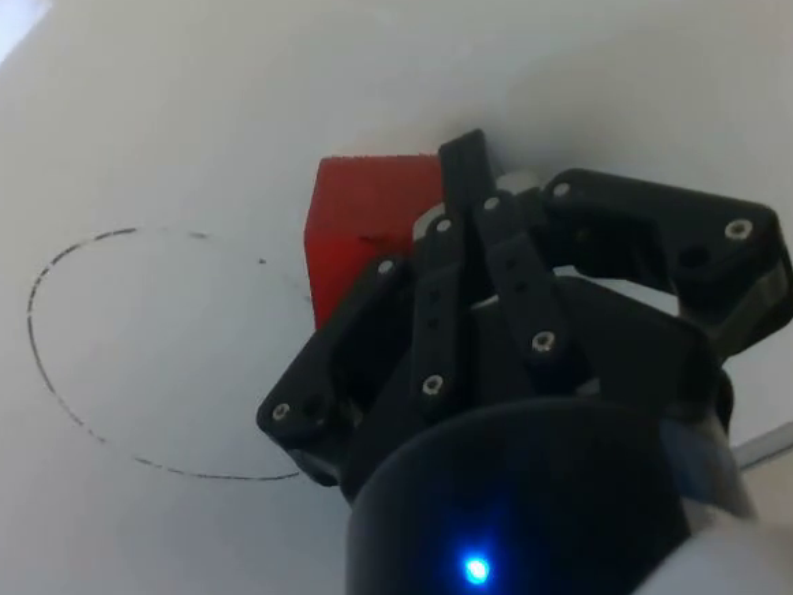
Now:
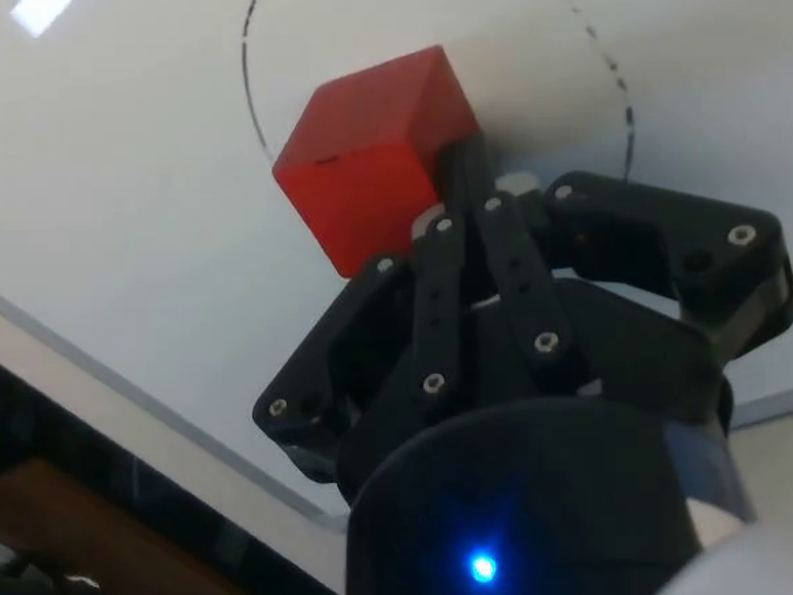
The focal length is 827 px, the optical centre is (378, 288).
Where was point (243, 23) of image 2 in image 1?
[25, 304]
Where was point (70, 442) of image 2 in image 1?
out of view
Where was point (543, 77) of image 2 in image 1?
[277, 331]
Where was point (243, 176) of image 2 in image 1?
[35, 419]
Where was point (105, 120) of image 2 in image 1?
out of view
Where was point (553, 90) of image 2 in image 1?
[286, 340]
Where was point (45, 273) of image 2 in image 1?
out of view
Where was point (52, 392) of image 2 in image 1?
out of view
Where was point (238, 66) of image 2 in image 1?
[23, 335]
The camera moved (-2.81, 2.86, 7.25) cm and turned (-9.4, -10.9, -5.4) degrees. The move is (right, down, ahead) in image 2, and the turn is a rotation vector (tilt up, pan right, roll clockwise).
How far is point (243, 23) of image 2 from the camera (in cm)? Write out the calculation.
Same point in image 1: (25, 304)
Lens distortion: small
Without the rotation = (25, 304) rotated by (9.4, 10.9, 5.4) degrees = (202, 146)
Parallax in y = 146 - 23 = 123 px
Pixels from centre = 146 - 288 = -142 px
Depth = (focal length · move down - pixels from centre · move ahead) / parallax = (827 · 2.86 - (-142) · 7.25) / 123 = (2365.22 - (-1029.5)) / 123 = 3394.72 / 123 = 27.6 cm
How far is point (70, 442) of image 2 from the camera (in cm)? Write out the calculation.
Same point in image 1: out of view, so can't triangulate
Depth ≈ 67.6 cm
